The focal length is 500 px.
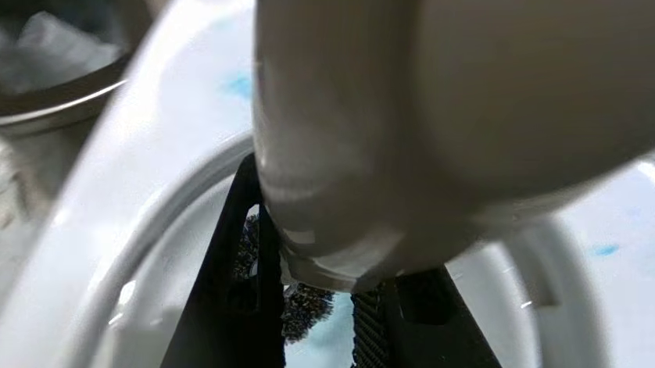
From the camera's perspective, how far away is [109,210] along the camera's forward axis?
254 mm

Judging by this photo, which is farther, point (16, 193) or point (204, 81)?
point (16, 193)

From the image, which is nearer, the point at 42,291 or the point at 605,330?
the point at 42,291

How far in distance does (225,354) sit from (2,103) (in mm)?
396

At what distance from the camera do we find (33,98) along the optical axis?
0.38 m

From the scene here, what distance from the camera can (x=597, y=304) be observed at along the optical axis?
31.2 cm

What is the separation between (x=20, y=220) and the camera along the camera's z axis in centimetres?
61.1

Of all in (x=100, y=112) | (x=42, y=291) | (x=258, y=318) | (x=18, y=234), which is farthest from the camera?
(x=18, y=234)

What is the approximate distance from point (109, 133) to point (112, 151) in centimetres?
1.1

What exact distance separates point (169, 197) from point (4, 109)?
0.21 metres

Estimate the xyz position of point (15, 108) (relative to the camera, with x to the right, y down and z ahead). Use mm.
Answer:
(-248, -60, 374)

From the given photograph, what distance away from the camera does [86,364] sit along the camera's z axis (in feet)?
0.86

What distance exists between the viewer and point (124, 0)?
0.43 meters

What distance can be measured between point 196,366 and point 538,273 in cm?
32.4

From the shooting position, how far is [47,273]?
0.24 meters

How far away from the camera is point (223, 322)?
3.11 inches

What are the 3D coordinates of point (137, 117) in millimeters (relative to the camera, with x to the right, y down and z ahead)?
(-106, -37, 271)

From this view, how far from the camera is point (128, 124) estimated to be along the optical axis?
0.880 feet

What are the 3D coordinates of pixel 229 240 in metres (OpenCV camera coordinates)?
(-0.019, 0.011, 0.095)

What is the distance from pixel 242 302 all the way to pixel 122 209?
19.4 centimetres

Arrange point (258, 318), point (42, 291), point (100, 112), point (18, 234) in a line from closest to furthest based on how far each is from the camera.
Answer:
1. point (258, 318)
2. point (42, 291)
3. point (100, 112)
4. point (18, 234)

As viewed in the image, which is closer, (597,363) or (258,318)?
(258,318)

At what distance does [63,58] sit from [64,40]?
0.126 ft
